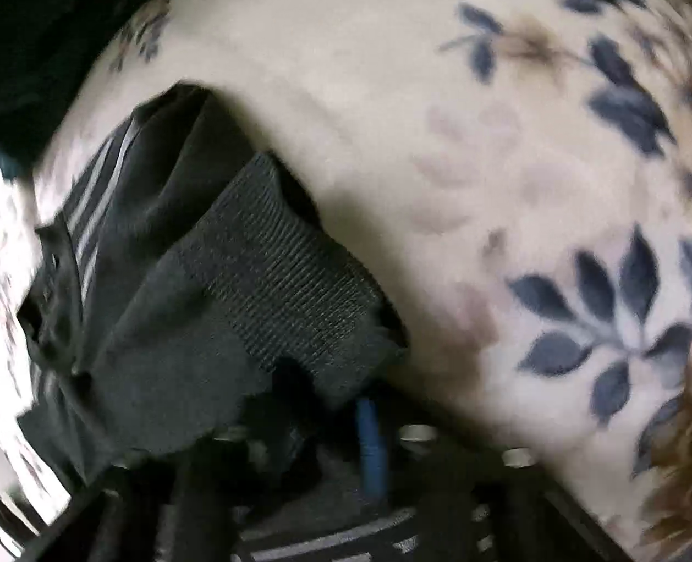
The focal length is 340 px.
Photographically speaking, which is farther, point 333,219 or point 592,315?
point 333,219

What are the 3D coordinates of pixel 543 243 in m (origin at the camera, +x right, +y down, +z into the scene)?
(0.077, -0.014, 0.115)

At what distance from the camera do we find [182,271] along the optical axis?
14.9 centimetres

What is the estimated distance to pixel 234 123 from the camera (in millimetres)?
154

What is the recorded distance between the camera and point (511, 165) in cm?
11.8

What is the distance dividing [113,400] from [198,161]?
18.5 centimetres

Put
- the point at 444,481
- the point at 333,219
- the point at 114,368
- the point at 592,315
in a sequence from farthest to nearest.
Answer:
the point at 114,368
the point at 333,219
the point at 592,315
the point at 444,481

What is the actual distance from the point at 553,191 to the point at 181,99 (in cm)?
18.7

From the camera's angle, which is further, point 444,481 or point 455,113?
point 455,113

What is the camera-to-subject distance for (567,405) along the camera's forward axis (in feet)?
0.368

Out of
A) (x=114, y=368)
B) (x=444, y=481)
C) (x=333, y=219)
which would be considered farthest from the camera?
(x=114, y=368)

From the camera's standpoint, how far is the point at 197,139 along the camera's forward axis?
14.6 cm

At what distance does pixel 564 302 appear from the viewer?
11.3 centimetres

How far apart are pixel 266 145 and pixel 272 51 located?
2.34 inches

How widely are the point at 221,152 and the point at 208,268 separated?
58 millimetres

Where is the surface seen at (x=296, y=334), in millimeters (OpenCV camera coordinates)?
(-19, 20, 126)

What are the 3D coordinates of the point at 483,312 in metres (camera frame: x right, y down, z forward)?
(0.054, 0.012, 0.125)

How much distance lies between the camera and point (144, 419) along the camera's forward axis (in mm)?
181

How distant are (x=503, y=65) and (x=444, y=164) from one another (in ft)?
0.186

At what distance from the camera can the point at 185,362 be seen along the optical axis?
0.527 feet

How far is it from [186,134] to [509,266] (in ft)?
0.553

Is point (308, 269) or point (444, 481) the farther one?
point (308, 269)

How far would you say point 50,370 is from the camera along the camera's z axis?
24.0 cm
